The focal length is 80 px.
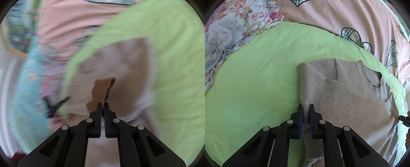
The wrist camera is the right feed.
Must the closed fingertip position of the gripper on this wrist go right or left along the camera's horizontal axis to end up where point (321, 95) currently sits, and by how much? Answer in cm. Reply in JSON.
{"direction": "right", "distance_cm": 2.6}

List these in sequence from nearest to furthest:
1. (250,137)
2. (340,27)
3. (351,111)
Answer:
(250,137) → (351,111) → (340,27)

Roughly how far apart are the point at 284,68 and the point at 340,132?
0.138m

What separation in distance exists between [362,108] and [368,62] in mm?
239

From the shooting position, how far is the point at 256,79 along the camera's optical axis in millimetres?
123

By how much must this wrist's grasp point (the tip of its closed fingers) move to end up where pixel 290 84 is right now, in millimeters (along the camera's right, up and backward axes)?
(-26, 37, -1)

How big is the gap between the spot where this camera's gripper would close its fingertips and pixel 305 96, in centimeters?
2.5

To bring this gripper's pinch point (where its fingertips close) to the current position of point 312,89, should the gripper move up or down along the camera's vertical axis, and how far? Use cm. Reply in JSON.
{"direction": "up", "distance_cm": 3.1}

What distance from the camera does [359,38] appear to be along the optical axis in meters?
0.244

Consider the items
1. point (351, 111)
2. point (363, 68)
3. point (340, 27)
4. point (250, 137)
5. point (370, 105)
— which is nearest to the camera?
point (250, 137)

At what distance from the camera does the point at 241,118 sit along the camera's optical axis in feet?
0.281

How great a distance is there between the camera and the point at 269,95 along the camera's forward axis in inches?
4.58

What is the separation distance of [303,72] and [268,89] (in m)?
0.066

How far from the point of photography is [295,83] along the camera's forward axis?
135 mm

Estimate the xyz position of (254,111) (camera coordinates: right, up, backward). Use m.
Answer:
(-0.080, -0.039, -0.098)

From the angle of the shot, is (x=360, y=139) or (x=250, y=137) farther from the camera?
(x=250, y=137)

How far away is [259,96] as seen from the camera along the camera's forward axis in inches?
4.40

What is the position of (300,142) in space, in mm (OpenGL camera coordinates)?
(-8, -83, -94)

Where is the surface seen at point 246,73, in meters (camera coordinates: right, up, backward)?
(-0.118, 0.026, -0.123)

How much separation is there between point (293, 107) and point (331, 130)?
70 millimetres

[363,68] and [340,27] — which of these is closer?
[363,68]

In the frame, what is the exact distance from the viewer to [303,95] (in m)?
0.118

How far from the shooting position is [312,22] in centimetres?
23.4

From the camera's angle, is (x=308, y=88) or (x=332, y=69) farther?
(x=332, y=69)

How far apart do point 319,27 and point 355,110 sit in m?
0.312

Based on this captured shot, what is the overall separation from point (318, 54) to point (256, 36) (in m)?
0.206

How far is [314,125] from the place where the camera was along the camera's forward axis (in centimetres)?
7.3
